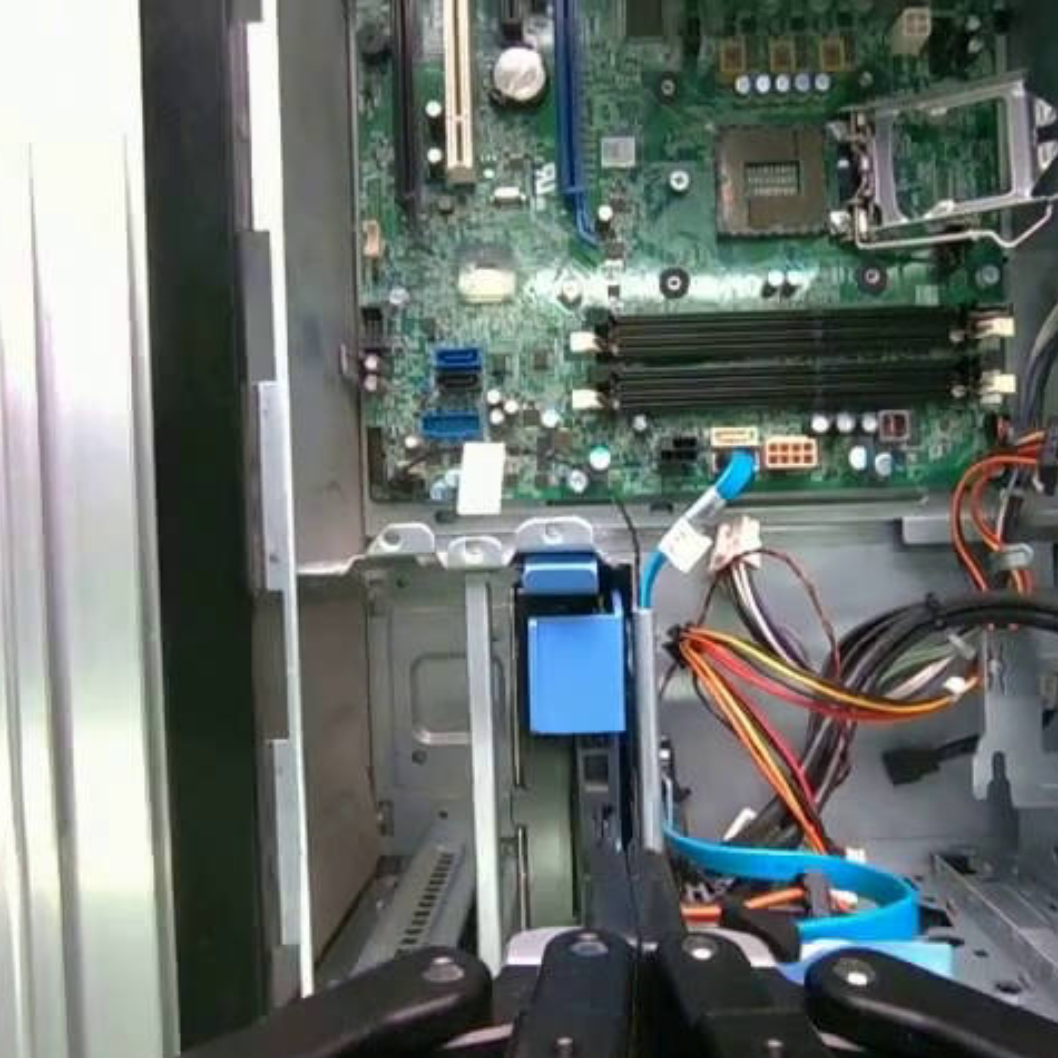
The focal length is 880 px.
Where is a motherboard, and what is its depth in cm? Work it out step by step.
Pixel: (620, 283)
Edge pixels: (359, 251), (998, 251)
Size in pixels = 998 - 359 = 639 px
True size ≈ 23.9 cm
Distance from the camera = focal length × true size / size in pixels = 880 × 23.9 / 639 = 32.9 cm
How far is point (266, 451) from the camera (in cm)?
18.6
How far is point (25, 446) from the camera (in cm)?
35.7
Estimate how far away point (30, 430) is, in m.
0.357
